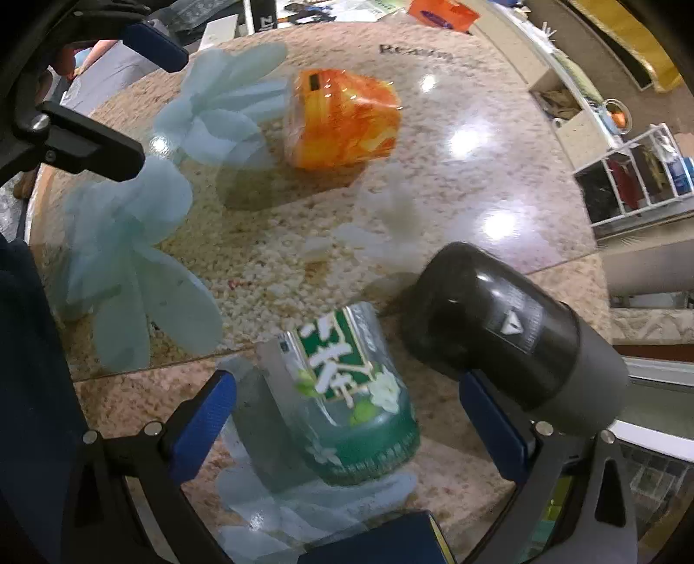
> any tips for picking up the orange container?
Grip it gently around its sides so the container doesn't get squashed.
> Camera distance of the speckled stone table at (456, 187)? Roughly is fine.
15 centimeters
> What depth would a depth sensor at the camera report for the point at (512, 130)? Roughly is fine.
16 centimeters
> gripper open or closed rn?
Open
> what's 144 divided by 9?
16
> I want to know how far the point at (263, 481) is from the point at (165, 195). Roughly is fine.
19 centimeters
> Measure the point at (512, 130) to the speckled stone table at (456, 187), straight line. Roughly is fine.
10 centimeters
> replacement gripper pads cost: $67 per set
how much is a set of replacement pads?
$67 per set
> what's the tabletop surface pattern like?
It has a speckled, stone-like pattern with pale blue petal shapes on it.
